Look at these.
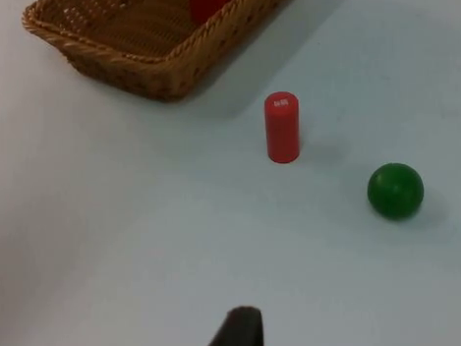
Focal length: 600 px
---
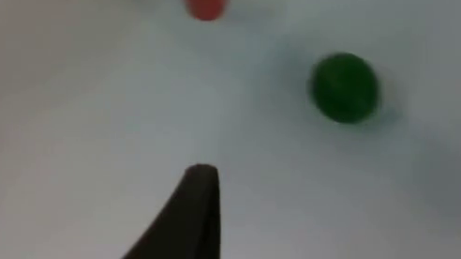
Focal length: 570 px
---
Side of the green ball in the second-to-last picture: right.
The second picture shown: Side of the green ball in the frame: right.
